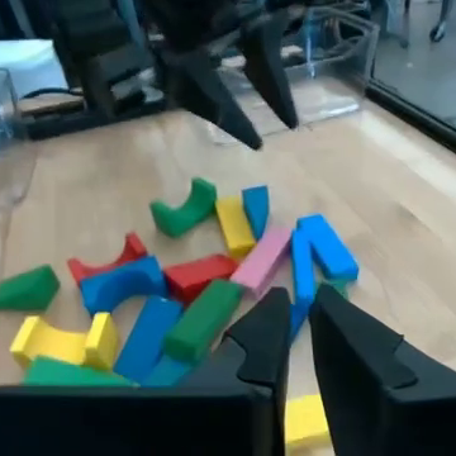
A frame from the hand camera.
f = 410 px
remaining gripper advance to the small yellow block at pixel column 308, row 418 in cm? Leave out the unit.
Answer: 8.9
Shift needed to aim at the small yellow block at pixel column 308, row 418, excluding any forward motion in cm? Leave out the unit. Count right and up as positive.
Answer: (1.4, -13.2)
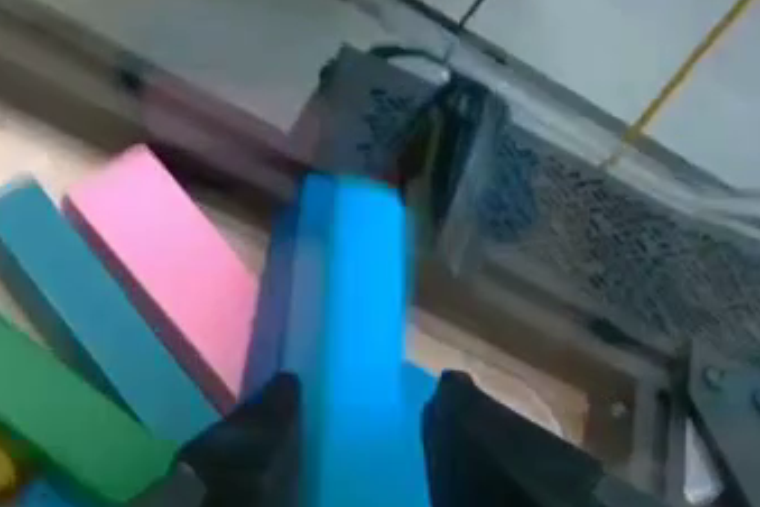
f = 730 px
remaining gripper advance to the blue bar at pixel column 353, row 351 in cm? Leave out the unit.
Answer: 1.6
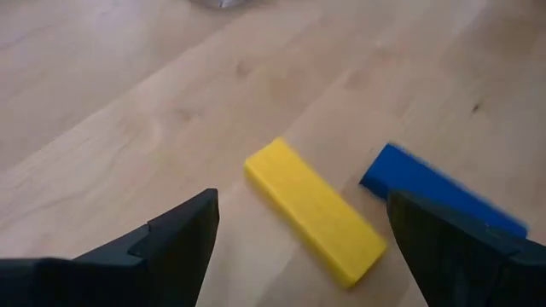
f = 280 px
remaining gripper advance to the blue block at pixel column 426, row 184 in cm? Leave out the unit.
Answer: 2.3
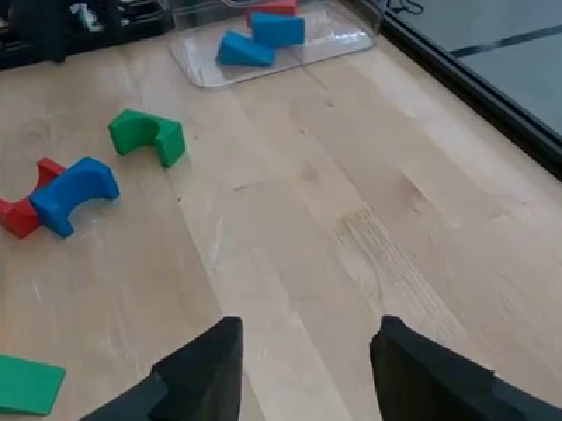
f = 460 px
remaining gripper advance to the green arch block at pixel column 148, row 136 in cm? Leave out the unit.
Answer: 33.2
